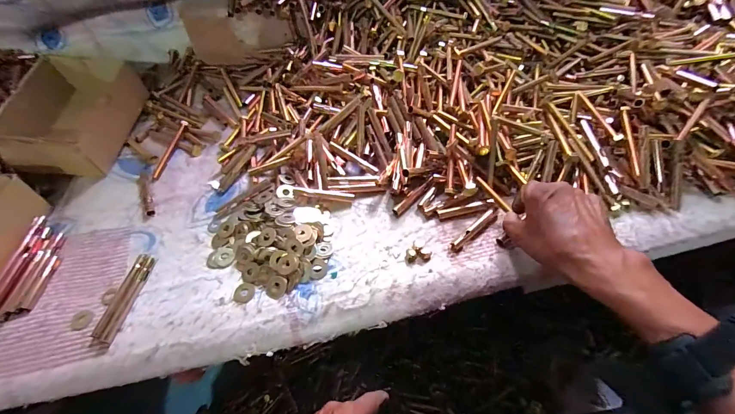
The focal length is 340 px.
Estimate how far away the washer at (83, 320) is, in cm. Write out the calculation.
Endpoints: (90, 311), (72, 329)
Physical size ≈ 3.0 cm
Apparent size = √((90 − 72)² + (329 − 311)²) = 25 px
Depth = focal length × physical size / apparent size = 340 × 3.0 / 25 = 40.8 cm
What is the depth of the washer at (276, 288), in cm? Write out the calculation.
Endpoints: (276, 275), (276, 299)
Physical size ≈ 2.8 cm
Apparent size = 299 − 275 = 24 px
Depth = focal length × physical size / apparent size = 340 × 2.8 / 24 = 39.7 cm
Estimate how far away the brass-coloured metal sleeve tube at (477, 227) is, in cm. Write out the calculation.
Endpoints: (451, 250), (498, 209)
Physical size ≈ 8.0 cm
Apparent size = √((498 − 451)² + (250 − 209)²) = 62 px
Depth = focal length × physical size / apparent size = 340 × 8.0 / 62 = 43.9 cm
